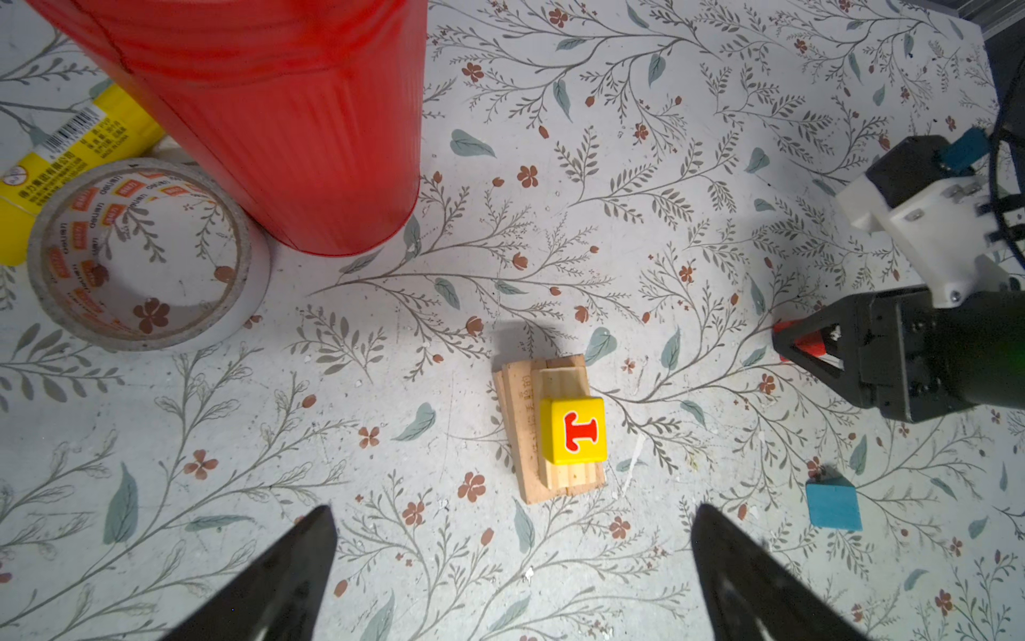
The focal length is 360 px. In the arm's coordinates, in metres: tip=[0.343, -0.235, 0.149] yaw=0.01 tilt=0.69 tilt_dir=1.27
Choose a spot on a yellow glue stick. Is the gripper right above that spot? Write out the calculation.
Yellow glue stick: at (112, 130)
Going straight down, the gripper lands at: (455, 452)
Gap right in the image ~ -0.178 m
Gap up in the image ~ 0.156 m
Image right, in the arm's axes = (cos(yaw), sin(yaw)) = (cos(0.01), sin(0.01)) = (1.000, 0.010)
Image up, in the arm's axes = (-sin(yaw), cos(yaw)) = (-0.010, 1.000)
Move = gap right * image right + gap up * image up = -0.178 * (1.000, 0.010) + 0.156 * (-0.010, 1.000) = (-0.180, 0.154) m
Target = tip + move = (0.343, -0.235) + (-0.180, 0.154) = (0.163, -0.081) m
Distance to move = sqrt((-0.180)**2 + 0.154**2) = 0.237 m
Lined up (within 0.02 m)? 0.237 >= 0.02, so no
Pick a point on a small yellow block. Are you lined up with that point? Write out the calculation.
Small yellow block: at (574, 444)
Going straight down, the gripper lands at: (455, 452)
Gap right in the image ~ 0.051 m
Gap up in the image ~ 0.009 m
Image right, in the arm's axes = (cos(yaw), sin(yaw)) = (cos(0.01), sin(0.01)) = (1.000, 0.010)
Image up, in the arm's axes = (-sin(yaw), cos(yaw)) = (-0.010, 1.000)
Move = gap right * image right + gap up * image up = 0.051 * (1.000, 0.010) + 0.009 * (-0.010, 1.000) = (0.051, 0.010) m
Target = tip + move = (0.343, -0.235) + (0.051, 0.010) = (0.394, -0.225) m
Distance to move = sqrt(0.051**2 + 0.010**2) = 0.052 m
Lined up (within 0.02 m)? 0.052 >= 0.02, so no
